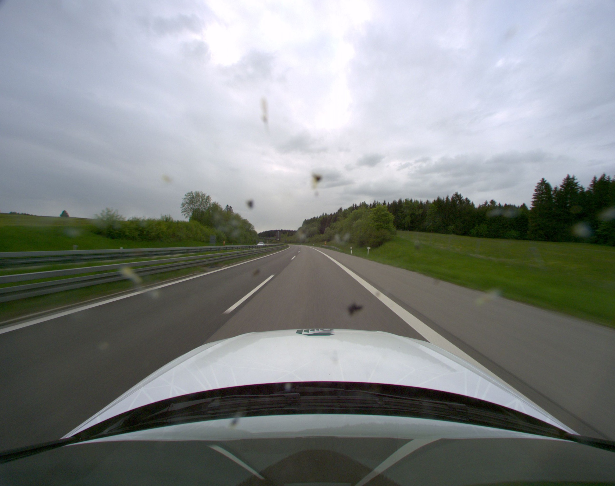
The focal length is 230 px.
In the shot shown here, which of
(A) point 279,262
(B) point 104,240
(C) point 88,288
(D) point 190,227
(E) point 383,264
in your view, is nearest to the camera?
(C) point 88,288

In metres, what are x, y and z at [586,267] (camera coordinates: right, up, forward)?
(23.80, -2.17, 19.94)

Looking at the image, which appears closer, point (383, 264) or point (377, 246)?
point (383, 264)

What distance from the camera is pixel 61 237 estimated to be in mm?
29966

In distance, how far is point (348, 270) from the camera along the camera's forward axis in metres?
12.5

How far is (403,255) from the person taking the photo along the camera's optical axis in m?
22.5

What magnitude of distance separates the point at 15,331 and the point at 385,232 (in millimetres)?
35059

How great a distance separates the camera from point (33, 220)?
5862 centimetres

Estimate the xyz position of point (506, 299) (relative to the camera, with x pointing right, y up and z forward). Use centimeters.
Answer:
(505, -147, 598)

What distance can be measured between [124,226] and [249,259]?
3263 centimetres

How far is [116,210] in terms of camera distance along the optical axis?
3832cm

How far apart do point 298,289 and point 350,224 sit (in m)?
65.2

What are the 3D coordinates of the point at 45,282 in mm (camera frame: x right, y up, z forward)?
(-6591, -1004, 5688)

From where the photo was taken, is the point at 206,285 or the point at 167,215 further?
the point at 167,215

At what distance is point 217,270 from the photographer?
1399 cm

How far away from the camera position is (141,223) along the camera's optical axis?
44.3 m

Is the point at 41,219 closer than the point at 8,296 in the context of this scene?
No

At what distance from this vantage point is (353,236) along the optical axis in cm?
6088

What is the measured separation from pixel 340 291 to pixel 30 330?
6.79m

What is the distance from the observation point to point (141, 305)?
605 centimetres

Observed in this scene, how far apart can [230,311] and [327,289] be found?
3.31m

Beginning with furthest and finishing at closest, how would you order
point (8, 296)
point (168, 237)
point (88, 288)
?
point (168, 237)
point (88, 288)
point (8, 296)

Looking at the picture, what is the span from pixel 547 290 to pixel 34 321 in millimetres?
11614
